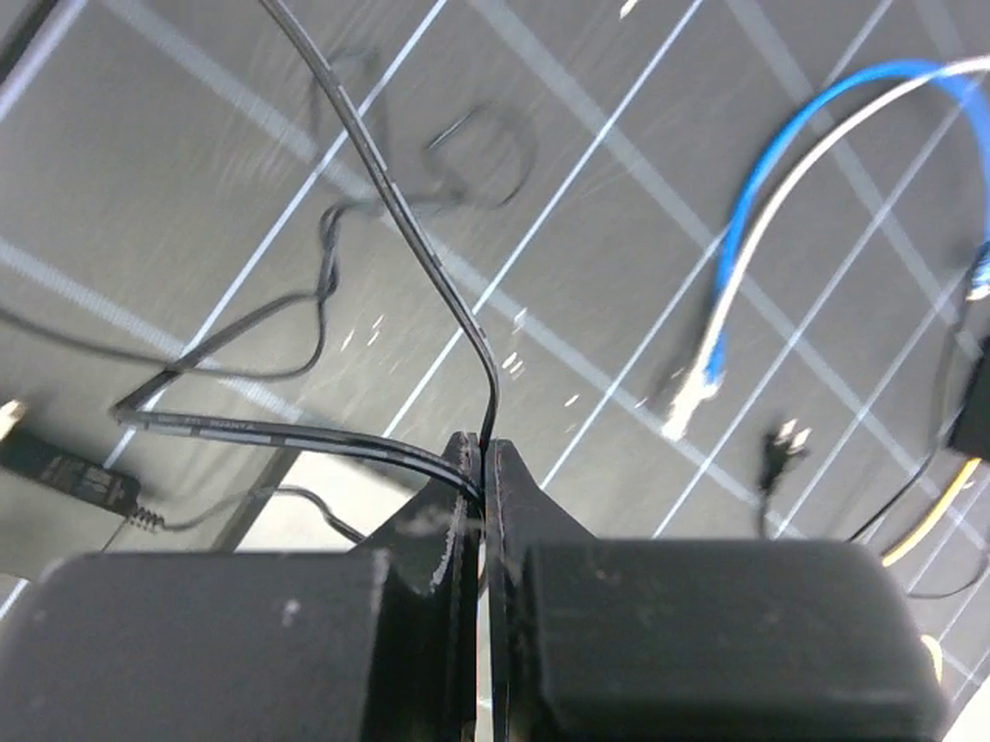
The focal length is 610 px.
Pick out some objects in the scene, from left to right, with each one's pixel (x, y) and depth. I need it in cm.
1. black power adapter: [25, 455], 26.2 cm
2. white ethernet cable: [693, 390], 39.2 cm
3. yellow cable: [941, 506], 54.7 cm

